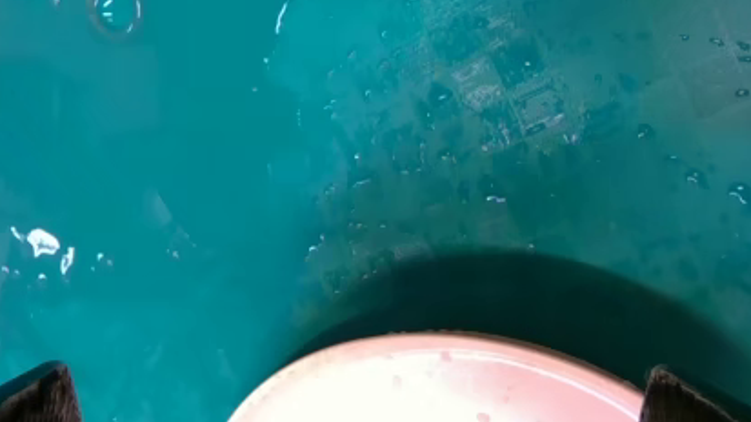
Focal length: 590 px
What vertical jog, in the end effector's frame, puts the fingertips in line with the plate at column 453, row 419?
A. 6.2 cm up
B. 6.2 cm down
B
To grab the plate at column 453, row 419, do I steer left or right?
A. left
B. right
B
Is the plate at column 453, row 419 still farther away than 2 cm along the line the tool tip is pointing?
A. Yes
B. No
A
